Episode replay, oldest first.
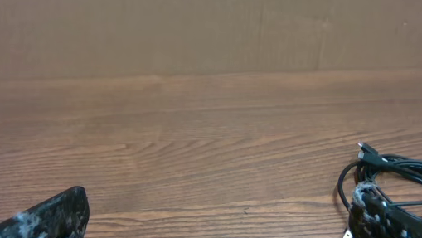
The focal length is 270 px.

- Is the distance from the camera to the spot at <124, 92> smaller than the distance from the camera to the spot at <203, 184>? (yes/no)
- No.
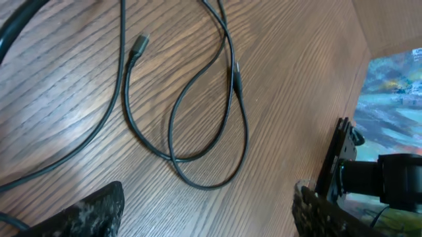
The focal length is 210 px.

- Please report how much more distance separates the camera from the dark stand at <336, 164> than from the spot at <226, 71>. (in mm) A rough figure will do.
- 126mm.
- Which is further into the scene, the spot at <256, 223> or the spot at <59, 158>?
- The spot at <256, 223>.
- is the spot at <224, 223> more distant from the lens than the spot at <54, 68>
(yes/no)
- Yes.
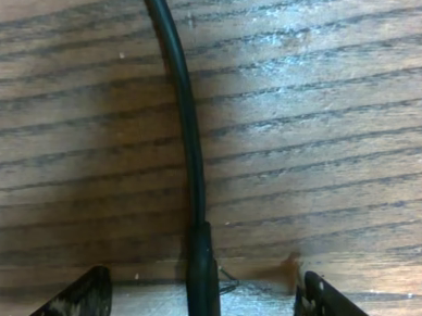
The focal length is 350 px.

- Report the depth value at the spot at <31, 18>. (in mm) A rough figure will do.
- 83mm.
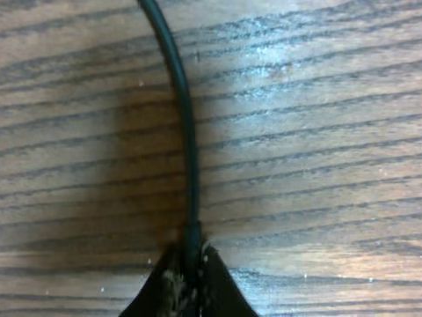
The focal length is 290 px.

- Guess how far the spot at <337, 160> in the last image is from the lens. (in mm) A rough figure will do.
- 95mm.
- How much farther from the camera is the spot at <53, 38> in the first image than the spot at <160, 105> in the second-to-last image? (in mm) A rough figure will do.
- 469mm.
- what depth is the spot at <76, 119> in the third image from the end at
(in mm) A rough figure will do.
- 180mm.
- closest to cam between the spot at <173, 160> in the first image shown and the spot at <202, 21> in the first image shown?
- The spot at <173, 160> in the first image shown.
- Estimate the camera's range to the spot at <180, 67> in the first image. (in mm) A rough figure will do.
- 608mm.
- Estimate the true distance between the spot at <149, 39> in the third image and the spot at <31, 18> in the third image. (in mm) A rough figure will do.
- 28mm.
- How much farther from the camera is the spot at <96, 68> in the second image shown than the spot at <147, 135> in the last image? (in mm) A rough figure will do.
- 105mm.
